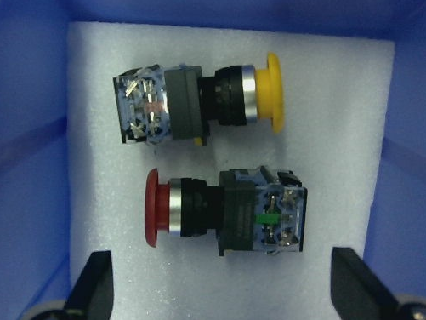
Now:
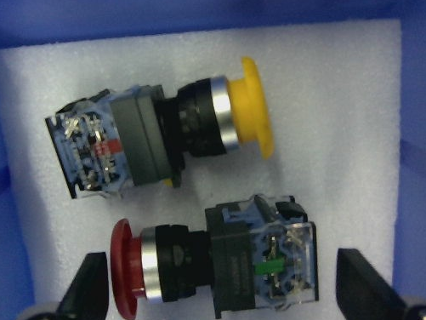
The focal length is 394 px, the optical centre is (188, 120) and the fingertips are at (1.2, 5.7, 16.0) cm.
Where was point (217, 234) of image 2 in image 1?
[230, 187]
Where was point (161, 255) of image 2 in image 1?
[185, 198]
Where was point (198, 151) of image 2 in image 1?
[225, 119]
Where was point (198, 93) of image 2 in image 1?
[232, 74]
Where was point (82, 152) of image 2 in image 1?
[137, 108]
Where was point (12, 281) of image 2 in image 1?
[57, 210]
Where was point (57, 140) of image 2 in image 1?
[119, 95]
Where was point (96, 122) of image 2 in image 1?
[151, 86]
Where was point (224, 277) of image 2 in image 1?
[231, 221]
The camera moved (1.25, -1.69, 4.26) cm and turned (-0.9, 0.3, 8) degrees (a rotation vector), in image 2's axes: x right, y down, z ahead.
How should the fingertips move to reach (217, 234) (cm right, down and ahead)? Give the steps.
Match in image 1: (230, 187)
Lens distortion: small
Without the rotation = (230, 187) rotated by (0.9, -0.3, -8) degrees = (236, 174)
Disparity in y = 174 - 234 = -60 px
Pixels from centre = 174 - 120 = 54 px
Depth = (focal length * move down - pixels from centre * move ahead) / disparity = (394 * (-1.69) - 54 * 4.26) / (-60) = (-665.86 - 230.04) / (-60) = -895.9 / (-60) = 14.9 cm
Right of the camera = (x - centre x) * depth / focal length = (217 - 188) * 14.9 / 394 = 1.1 cm
Down from the camera = (y - centre y) * depth / focal length = (234 - 120) * 14.9 / 394 = 4.3 cm
Offset = (right, down, depth) - fingertips = (1.1, 4.3, 14.9) - (1.2, 5.7, 16.0) = (-0.1, -1.4, -1.1) cm
Is that point where the fingertips would close? maybe
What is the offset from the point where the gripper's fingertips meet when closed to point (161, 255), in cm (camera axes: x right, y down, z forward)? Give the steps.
Match in image 1: (185, 198)
Lens distortion: small
Without the rotation = (185, 198) rotated by (0.9, -0.3, -8) degrees = (193, 191)
Disparity in y = 191 - 255 = -64 px
Pixels from centre = 191 - 120 = 71 px
Depth = (focal length * move down - pixels from centre * move ahead) / disparity = (394 * (-1.69) - 71 * 4.26) / (-64) = (-665.86 - 302.46) / (-64) = -968.32 / (-64) = 15.1 cm
Right of the camera = (x - centre x) * depth / focal length = (161 - 188) * 15.1 / 394 = -1.0 cm
Down from the camera = (y - centre y) * depth / focal length = (255 - 120) * 15.1 / 394 = 5.2 cm
Offset = (right, down, depth) - fingertips = (-1.0, 5.2, 15.1) - (1.2, 5.7, 16.0) = (-2.2, -0.5, -0.9) cm
Is that point where the fingertips would close? maybe
